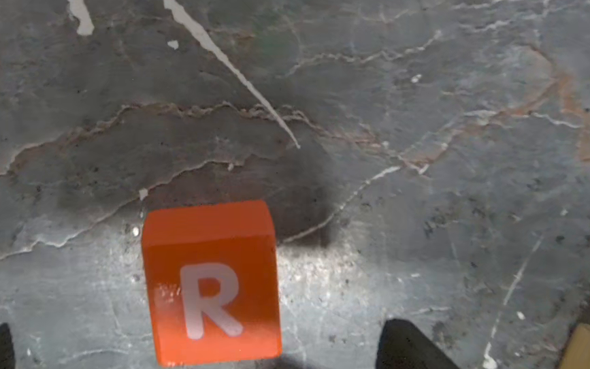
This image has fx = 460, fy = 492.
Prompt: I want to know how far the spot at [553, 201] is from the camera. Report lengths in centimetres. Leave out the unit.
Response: 13.1

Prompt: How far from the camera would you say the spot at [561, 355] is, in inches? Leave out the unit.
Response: 5.9

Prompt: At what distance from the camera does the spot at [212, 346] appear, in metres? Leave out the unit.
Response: 0.109

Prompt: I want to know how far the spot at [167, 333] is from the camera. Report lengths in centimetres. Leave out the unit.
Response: 10.6

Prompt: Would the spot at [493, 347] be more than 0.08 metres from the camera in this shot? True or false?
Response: true

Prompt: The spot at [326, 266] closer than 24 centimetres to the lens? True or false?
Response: true

